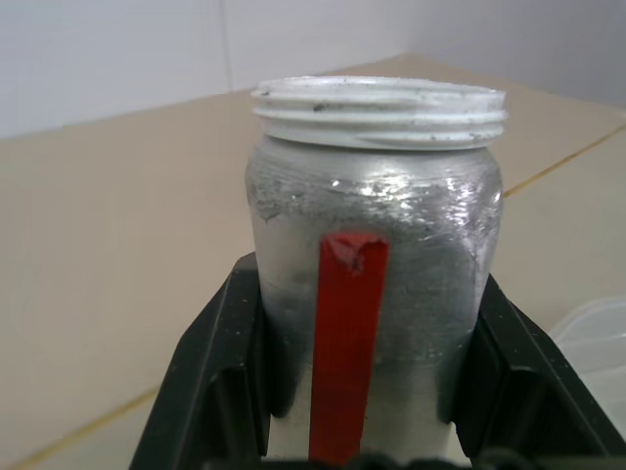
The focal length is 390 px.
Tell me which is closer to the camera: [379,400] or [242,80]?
[379,400]

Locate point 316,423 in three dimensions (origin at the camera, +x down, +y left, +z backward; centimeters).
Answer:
(3.2, -0.1, -6.5)

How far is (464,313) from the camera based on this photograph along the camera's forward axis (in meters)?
0.062

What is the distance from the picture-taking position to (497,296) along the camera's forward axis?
7.3 centimetres

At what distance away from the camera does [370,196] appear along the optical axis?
55 mm

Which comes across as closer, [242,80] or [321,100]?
[321,100]

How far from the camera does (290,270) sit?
61mm

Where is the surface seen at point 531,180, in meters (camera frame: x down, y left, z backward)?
(-0.046, -0.188, -0.331)

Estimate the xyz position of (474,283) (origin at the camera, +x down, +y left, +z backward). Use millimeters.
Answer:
(8, -26, -61)

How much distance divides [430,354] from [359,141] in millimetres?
35

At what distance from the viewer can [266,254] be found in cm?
6.4

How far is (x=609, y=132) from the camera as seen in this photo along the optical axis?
1.384 feet

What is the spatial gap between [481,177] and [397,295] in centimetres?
2.2

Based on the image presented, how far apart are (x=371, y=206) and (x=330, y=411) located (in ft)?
0.116

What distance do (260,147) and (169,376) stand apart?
3.9cm

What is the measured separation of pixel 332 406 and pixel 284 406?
0.013 m

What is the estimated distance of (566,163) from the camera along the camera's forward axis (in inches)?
14.17

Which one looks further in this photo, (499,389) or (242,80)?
(242,80)

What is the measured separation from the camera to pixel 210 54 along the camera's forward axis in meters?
0.511

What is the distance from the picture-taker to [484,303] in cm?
7.1
